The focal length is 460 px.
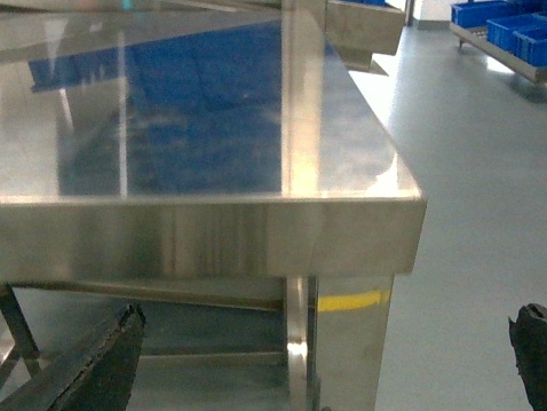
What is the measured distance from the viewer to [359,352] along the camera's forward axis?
239 millimetres

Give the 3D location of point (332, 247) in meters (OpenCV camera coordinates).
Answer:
(0.026, 0.019, 0.199)

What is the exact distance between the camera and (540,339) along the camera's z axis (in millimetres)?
87

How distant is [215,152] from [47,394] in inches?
6.71

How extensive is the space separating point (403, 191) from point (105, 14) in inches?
23.09

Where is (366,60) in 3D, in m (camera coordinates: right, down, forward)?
(0.154, -0.241, 0.760)

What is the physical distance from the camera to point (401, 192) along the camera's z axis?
0.19 m

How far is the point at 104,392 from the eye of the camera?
8.5cm

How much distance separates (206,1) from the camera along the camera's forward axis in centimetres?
70.0

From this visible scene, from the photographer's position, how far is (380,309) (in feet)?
0.76

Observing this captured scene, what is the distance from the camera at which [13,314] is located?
0.92m

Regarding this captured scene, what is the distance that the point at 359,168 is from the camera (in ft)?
0.68

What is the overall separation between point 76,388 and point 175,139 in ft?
0.63

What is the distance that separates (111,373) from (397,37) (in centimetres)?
75.1

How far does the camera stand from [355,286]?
0.729ft

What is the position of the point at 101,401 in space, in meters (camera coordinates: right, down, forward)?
(-0.032, 0.036, 0.085)
